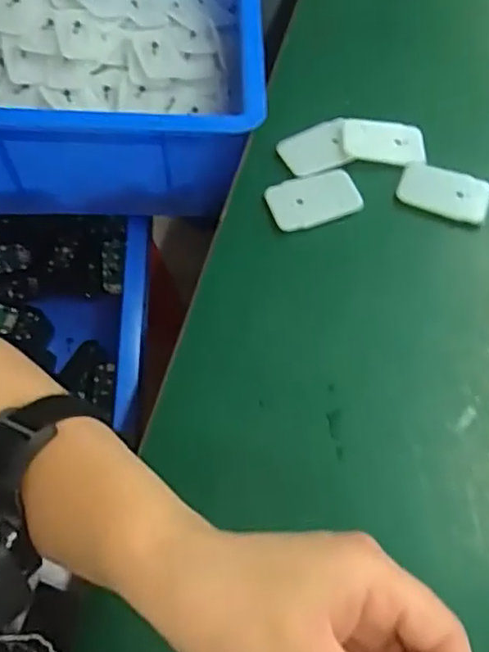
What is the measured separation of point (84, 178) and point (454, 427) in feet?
1.308

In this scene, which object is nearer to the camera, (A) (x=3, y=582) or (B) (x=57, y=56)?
(A) (x=3, y=582)

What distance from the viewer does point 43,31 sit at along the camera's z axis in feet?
2.041

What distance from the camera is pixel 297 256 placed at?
43.8cm

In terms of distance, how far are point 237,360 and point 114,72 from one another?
384 millimetres

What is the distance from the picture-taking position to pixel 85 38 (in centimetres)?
62.6

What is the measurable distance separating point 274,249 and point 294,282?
0.107ft

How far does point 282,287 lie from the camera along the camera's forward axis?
1.406 feet

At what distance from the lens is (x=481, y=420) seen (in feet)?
1.219

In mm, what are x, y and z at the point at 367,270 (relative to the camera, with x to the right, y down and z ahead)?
(87, -39, 424)

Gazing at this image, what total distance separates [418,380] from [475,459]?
5.8 cm

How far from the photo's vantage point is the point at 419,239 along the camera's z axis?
43.6cm

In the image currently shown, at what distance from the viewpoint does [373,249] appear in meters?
0.433

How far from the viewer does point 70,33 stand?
2.043 ft

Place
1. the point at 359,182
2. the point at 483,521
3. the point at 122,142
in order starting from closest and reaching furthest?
the point at 483,521 < the point at 359,182 < the point at 122,142

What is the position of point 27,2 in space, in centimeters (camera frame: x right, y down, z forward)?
(-22.7, -33.8, 63.0)

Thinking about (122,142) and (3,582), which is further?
(122,142)

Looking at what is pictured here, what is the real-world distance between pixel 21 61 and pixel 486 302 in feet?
1.663

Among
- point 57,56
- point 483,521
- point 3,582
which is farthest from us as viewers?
point 57,56

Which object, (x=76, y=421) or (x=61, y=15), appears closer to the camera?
(x=76, y=421)

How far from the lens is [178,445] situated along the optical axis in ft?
1.284

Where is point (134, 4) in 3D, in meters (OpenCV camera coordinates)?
(-0.121, -0.353, 0.652)

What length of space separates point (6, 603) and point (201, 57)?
0.540 m
